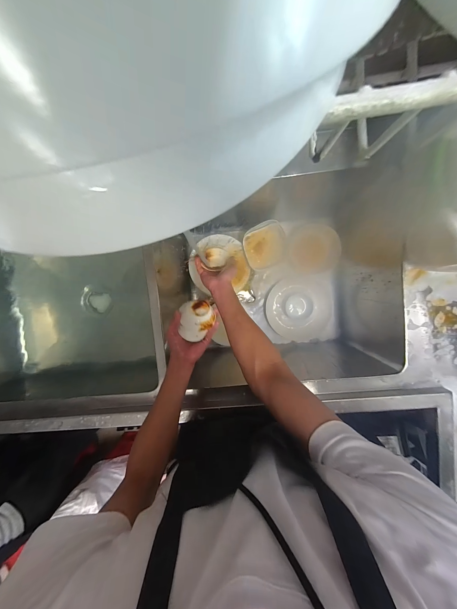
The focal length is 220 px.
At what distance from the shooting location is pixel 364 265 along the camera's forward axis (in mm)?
691

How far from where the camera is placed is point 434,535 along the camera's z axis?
16.9cm

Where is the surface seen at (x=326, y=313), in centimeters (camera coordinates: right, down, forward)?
(40.2, 3.6, 87.6)

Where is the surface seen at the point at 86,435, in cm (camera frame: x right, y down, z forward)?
(-68.9, 63.6, 106.9)

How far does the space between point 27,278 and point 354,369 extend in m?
1.098

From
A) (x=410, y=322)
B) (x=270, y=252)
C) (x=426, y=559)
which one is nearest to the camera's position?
(x=426, y=559)

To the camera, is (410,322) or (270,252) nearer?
(410,322)

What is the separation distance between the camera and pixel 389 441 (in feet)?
3.698

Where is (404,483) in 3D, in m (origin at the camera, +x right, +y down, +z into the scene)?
(0.174, 0.176, 0.209)

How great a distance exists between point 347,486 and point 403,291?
49.7cm

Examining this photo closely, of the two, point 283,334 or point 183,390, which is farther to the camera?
point 283,334

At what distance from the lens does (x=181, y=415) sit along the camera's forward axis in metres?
0.547

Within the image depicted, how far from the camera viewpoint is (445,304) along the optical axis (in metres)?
0.526

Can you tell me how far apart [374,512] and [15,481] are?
1.156m

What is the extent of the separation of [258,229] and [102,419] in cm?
76.9

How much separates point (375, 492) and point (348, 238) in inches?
29.27

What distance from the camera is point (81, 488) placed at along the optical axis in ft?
3.595

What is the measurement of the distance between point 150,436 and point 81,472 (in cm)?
93.5

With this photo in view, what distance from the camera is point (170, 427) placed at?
1.457 ft

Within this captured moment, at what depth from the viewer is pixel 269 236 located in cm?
82.5

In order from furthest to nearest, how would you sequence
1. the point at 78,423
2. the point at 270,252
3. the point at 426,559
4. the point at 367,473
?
the point at 270,252 → the point at 78,423 → the point at 367,473 → the point at 426,559

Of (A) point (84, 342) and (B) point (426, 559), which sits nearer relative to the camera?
(B) point (426, 559)

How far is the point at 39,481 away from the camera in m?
0.848
